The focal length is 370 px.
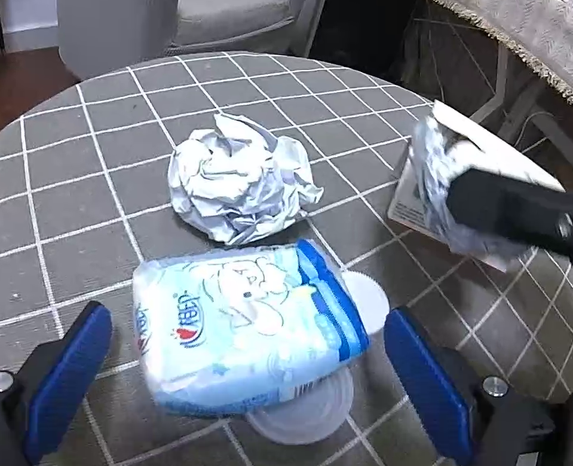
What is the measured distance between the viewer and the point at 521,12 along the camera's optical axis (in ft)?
1.99

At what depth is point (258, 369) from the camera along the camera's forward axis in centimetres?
10.4

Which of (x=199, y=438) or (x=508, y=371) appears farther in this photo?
(x=508, y=371)

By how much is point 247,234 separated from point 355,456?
0.322 feet

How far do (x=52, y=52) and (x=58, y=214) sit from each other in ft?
4.71

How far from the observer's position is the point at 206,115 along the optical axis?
0.21 metres

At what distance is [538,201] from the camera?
0.08 m

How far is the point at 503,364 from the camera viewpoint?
15.6cm

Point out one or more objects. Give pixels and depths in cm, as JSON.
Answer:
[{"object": "blue-and-white tissue pack", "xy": [248, 325], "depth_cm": 11.3}, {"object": "cloth-covered desk", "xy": [517, 2], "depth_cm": 60.3}]

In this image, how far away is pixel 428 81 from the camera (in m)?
1.41

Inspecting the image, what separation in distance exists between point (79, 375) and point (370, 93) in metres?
0.29

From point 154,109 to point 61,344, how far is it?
0.537ft

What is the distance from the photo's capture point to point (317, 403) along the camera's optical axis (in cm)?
12.4

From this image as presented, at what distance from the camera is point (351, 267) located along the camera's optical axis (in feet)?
0.56

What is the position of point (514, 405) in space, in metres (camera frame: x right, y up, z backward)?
(0.052, -0.039, -0.065)

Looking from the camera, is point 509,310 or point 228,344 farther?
point 509,310

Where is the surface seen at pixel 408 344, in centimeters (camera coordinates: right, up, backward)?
(3.6, -3.3, -10.0)

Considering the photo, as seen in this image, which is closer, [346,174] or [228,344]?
[228,344]
